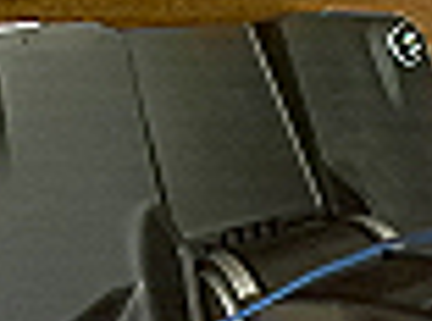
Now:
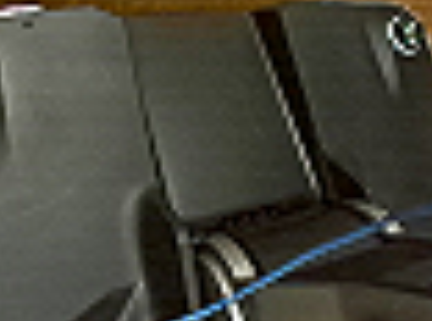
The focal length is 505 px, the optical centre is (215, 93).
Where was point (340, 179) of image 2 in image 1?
[341, 190]
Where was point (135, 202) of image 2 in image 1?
[138, 219]
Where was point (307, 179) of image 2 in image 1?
[308, 191]
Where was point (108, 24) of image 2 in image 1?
[107, 40]
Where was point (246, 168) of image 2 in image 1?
[247, 181]
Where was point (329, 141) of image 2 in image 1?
[329, 150]
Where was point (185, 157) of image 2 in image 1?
[186, 170]
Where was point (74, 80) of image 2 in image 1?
[75, 95]
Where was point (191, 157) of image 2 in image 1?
[192, 170]
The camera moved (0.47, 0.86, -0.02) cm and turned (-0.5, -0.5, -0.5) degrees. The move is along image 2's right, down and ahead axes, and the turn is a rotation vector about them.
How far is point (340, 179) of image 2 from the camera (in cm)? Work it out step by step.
Same point in image 1: (341, 190)
Lens distortion: small
With the camera's turn undone = (341, 190) rotated by (0.5, 0.5, 0.5) degrees = (345, 187)
Shift in y = 187 - 179 = 8 px, too small to triangulate
Estimated depth: about 54.9 cm
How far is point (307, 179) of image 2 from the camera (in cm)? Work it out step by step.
Same point in image 1: (308, 191)
Lens distortion: small
With the camera's turn undone = (308, 191) rotated by (0.5, 0.5, 0.5) degrees = (312, 187)
Shift in y = 187 - 179 = 8 px, too small to triangulate
Estimated depth: about 56.3 cm
